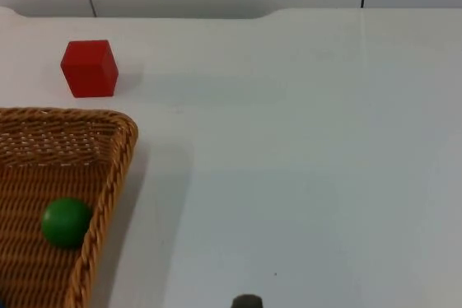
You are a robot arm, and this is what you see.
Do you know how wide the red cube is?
roughly 0.065 m
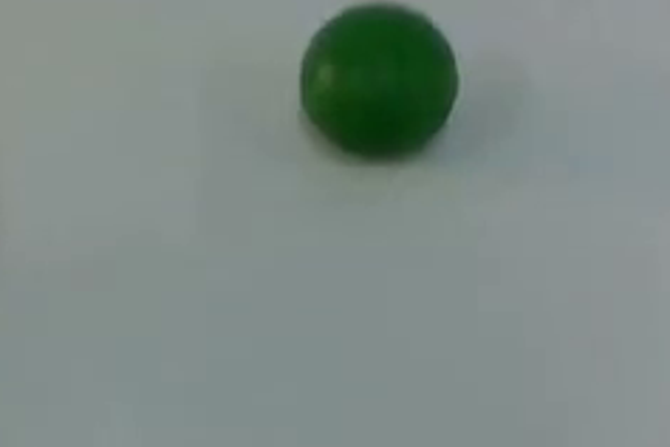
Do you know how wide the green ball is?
roughly 0.042 m
